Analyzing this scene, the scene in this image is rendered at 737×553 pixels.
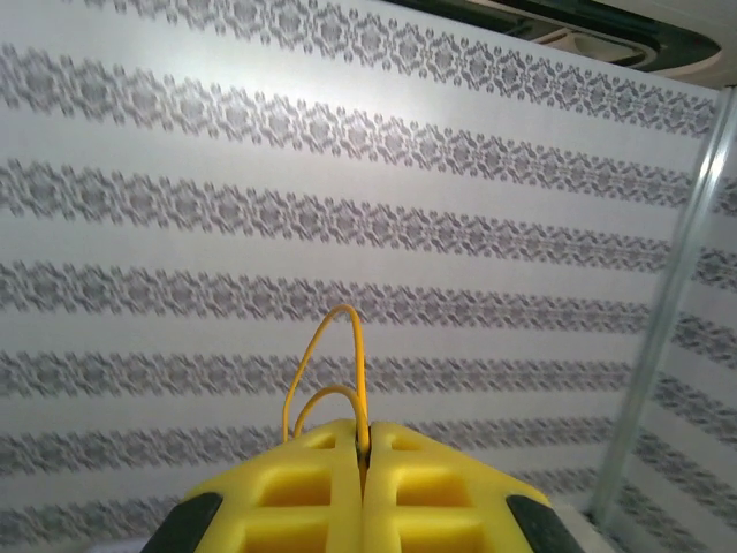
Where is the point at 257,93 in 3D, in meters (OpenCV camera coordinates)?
(-0.146, -0.263, 0.636)

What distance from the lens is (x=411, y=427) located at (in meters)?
0.871

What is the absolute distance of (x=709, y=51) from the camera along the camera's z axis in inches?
93.66

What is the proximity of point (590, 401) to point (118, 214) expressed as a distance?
975 millimetres

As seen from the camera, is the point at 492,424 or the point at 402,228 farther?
the point at 492,424

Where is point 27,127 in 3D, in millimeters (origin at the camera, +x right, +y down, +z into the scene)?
(-423, -194, 568)

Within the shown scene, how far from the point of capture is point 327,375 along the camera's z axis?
79.0 centimetres

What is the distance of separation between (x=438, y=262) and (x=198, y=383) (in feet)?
1.464

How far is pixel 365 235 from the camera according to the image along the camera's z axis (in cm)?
73.9

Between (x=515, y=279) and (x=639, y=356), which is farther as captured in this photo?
(x=639, y=356)

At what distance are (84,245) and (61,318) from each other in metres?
0.113

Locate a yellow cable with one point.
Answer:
[359,369]

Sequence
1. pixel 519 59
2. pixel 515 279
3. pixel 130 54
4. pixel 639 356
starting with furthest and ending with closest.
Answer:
pixel 639 356 → pixel 515 279 → pixel 519 59 → pixel 130 54

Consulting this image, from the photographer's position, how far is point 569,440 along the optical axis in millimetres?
996

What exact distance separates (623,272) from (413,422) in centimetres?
51.4

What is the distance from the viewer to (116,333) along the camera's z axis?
2.203 ft

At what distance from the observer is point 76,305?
0.644 m

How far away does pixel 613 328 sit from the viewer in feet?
3.073
